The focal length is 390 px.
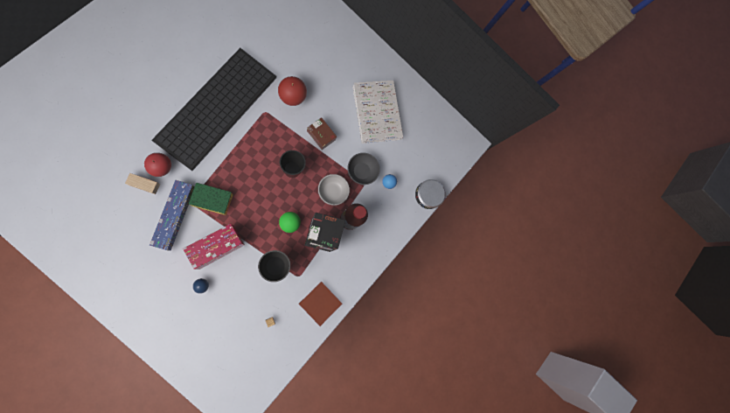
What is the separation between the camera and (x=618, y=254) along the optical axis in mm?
2096

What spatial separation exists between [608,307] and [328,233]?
5.968 feet

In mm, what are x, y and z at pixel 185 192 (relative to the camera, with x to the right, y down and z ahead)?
(-462, -35, 1012)

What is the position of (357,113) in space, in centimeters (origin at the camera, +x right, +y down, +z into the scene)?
(-2.4, -27.8, 117.1)

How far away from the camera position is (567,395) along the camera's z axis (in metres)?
1.777

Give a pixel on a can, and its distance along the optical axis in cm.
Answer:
(430, 194), 114.1 cm

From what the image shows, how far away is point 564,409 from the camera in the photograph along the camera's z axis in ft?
6.262

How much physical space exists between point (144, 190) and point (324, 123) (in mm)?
501

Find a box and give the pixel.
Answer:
[324, 233]

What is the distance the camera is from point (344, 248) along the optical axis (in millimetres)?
1106

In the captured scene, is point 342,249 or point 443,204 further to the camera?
point 443,204

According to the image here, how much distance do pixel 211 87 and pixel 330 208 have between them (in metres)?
0.470

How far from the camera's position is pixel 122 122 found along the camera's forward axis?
1.042 meters

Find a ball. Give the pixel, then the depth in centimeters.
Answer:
[289,221], 103.1 centimeters

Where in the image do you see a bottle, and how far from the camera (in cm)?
(354, 216), 98.0 cm

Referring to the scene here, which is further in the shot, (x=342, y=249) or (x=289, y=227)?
(x=342, y=249)

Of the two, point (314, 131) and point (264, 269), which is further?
point (314, 131)

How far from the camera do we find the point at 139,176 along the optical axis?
1005mm

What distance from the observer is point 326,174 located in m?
1.127

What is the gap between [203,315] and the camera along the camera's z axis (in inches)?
39.78

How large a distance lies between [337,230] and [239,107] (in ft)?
1.557
